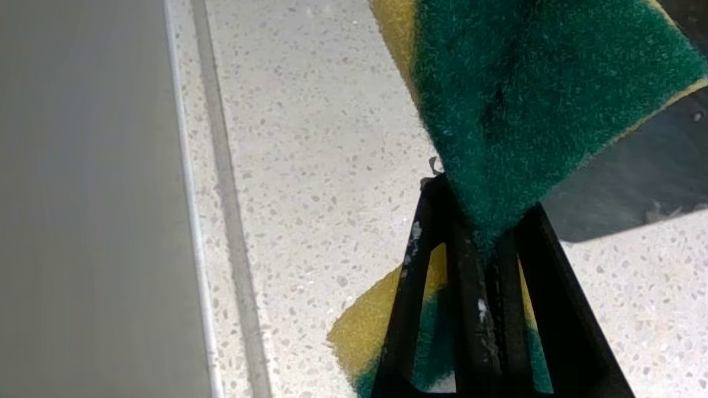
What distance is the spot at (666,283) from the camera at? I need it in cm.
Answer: ~33.3 centimetres
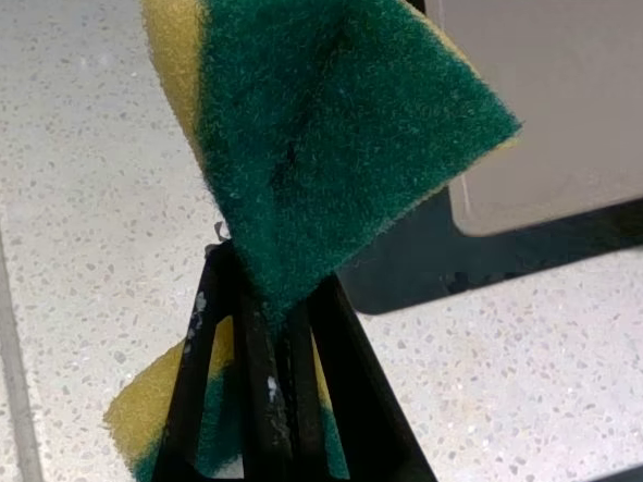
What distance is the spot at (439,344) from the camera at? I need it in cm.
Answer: ~36.6 centimetres
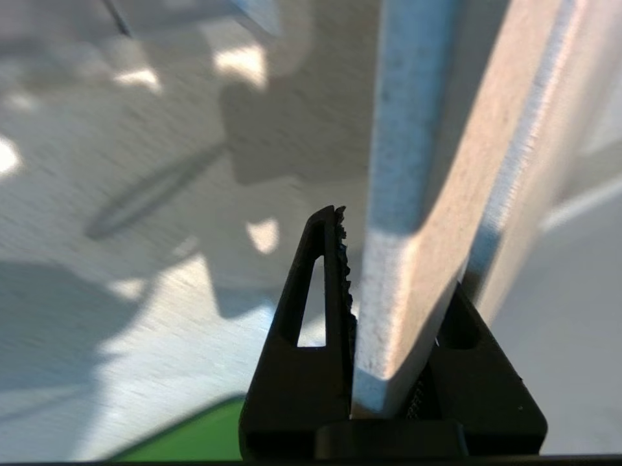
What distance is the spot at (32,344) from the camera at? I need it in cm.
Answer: ~22.9 centimetres
